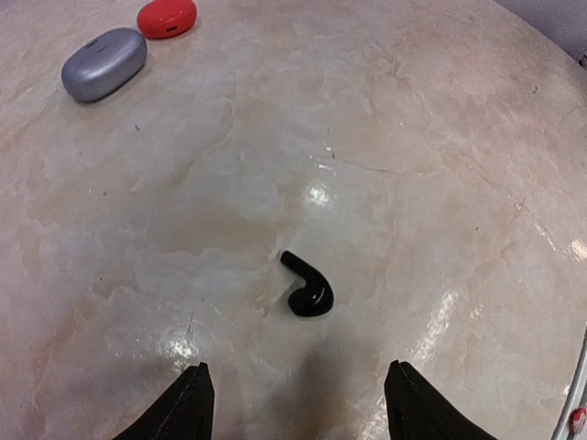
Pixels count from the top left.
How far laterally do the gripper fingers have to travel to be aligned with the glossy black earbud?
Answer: right by 0.6 centimetres
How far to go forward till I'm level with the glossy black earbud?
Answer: about 3.8 centimetres
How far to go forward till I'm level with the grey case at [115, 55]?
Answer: about 13.1 centimetres
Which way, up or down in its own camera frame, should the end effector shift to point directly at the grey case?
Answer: up
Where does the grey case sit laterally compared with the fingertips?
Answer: left by 11.4 centimetres
